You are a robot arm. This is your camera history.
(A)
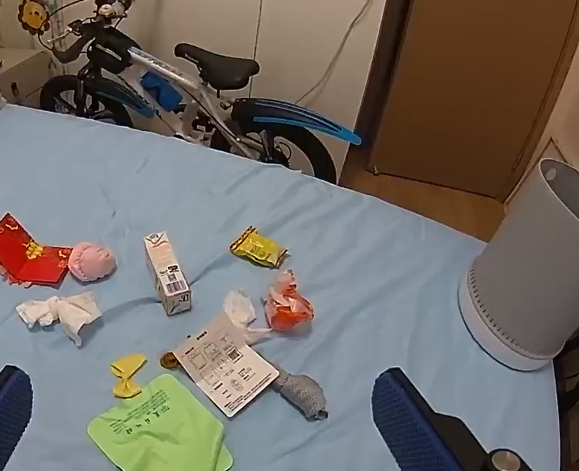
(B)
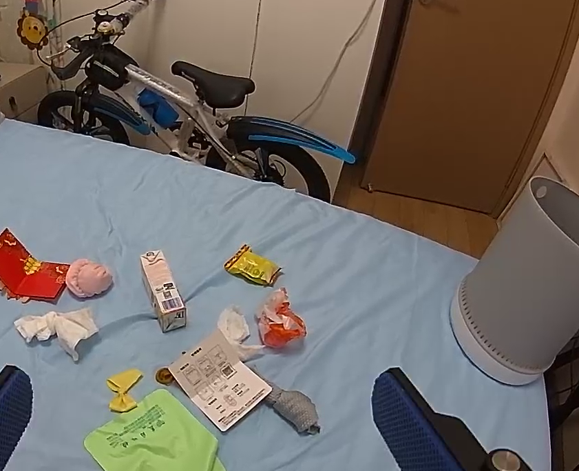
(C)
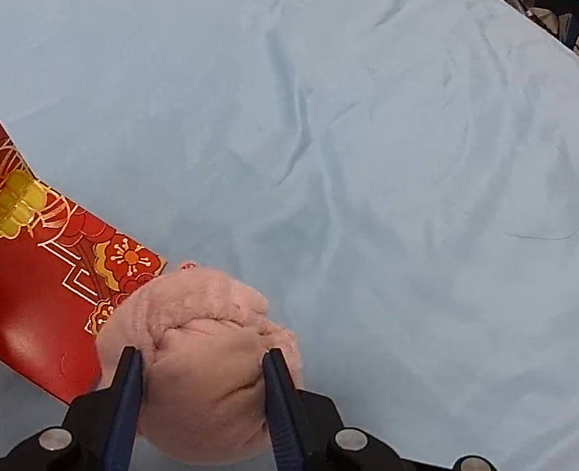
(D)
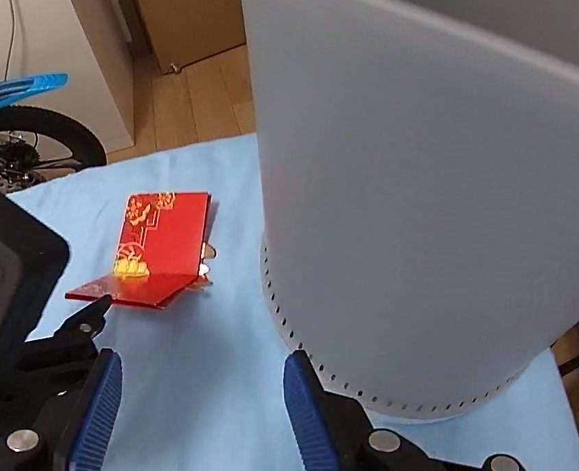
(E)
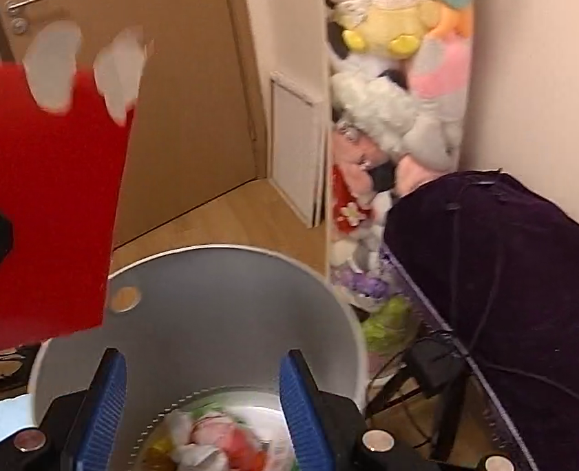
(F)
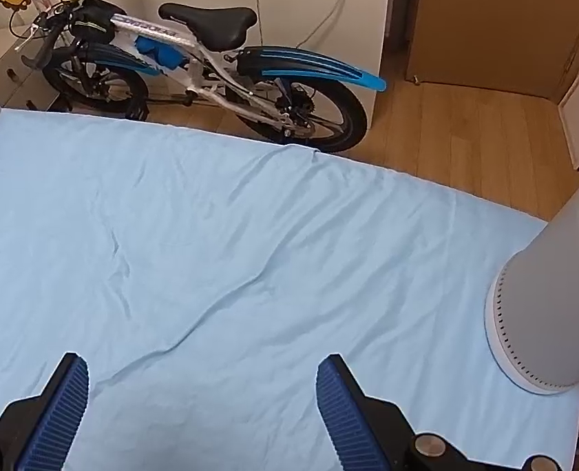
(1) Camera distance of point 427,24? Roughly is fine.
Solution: 142 centimeters
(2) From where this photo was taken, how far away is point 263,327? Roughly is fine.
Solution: 64 centimeters
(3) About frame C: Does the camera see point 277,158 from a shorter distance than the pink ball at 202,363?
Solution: nope
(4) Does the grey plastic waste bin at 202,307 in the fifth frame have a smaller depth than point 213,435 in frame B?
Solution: yep
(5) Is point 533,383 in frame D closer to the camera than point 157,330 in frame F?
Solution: yep
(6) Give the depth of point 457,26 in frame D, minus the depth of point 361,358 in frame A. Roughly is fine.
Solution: -53 centimeters
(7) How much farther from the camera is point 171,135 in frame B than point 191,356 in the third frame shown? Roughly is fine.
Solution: 125 centimeters
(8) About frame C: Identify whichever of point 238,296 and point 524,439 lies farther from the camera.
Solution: point 524,439
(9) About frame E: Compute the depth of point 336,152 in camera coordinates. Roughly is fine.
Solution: 74 centimeters
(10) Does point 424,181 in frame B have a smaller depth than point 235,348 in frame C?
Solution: nope
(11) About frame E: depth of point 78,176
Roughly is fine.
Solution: 11 centimeters
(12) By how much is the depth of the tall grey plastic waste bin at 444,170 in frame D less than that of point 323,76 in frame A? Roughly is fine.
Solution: 127 centimeters
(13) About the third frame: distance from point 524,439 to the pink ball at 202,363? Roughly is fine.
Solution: 18 centimeters
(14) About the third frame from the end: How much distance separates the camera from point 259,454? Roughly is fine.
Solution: 28 centimeters
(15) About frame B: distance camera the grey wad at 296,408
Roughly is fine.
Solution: 52 centimeters
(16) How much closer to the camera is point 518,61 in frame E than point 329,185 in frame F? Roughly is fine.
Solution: 21 centimeters
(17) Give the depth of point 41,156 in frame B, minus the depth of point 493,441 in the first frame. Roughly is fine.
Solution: 34 centimeters
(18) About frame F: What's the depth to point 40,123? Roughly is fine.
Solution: 89 centimeters
